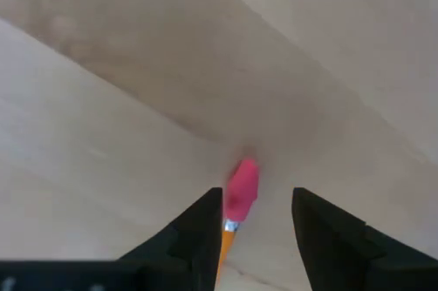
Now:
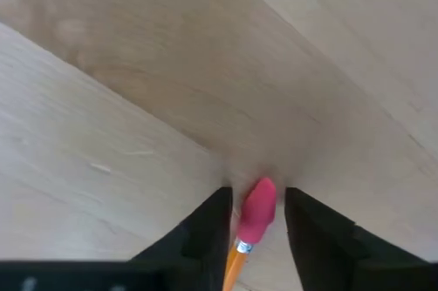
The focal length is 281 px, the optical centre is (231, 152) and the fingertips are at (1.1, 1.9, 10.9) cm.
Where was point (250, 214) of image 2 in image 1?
[235, 193]
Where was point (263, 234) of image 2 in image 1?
[248, 212]
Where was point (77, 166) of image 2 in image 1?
[72, 153]
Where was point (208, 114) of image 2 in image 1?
[192, 102]
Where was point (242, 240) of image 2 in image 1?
[229, 218]
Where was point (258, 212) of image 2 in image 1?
[242, 190]
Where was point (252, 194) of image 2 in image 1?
[236, 174]
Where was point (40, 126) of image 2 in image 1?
[38, 115]
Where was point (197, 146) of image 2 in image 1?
[184, 131]
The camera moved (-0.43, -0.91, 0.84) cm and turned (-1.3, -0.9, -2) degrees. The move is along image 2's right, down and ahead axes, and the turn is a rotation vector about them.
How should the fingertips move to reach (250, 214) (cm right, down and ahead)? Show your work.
In image 1: (235, 193)
Lens distortion: small
Corrected for the turn = (235, 193) rotated by (1.3, 0.9, 2) degrees = (238, 187)
Disparity in y = 187 − 214 = -27 px
Pixels from centre = 187 − 152 = 35 px
Depth = (focal length × move down − pixels from centre × move ahead) ÷ disparity = (281 × (-0.91) − 35 × 0.84) ÷ (-27) = (-255.71 − 29.4) ÷ (-27) = -285.11 ÷ (-27) = 10.6 cm
Right of the camera = (x − centre x) × depth ÷ focal length = (250 − 231) × 10.6 ÷ 281 = 0.7 cm
Down from the camera = (y − centre y) × depth ÷ focal length = (214 − 152) × 10.6 ÷ 281 = 2.3 cm
From the fingertips = (right, down, depth) − fingertips = (0.7, 2.3, 10.6) − (1.1, 1.9, 10.9) = (-0.4, 0.4, -0.3) cm
Between the fingers? yes
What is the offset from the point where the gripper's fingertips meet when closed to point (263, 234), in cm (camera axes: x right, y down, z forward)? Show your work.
In image 1: (248, 212)
Lens distortion: small
Corrected for the turn = (248, 212) rotated by (1.3, 0.9, 2) degrees = (250, 206)
Disparity in y = 206 − 234 = -28 px
Pixels from centre = 206 − 152 = 54 px
Depth = (focal length × move down − pixels from centre × move ahead) ÷ disparity = (281 × (-0.91) − 54 × 0.84) ÷ (-28) = (-255.71 − 45.36) ÷ (-28) = -301.07 ÷ (-28) = 10.8 cm
Right of the camera = (x − centre x) × depth ÷ focal length = (263 − 231) × 10.8 ÷ 281 = 1.2 cm
Down from the camera = (y − centre y) × depth ÷ focal length = (234 − 152) × 10.8 ÷ 281 = 3.2 cm
From the fingertips = (right, down, depth) − fingertips = (1.2, 3.2, 10.8) − (1.1, 1.9, 10.9) = (0.1, 1.3, -0.1) cm
Between the fingers? maybe
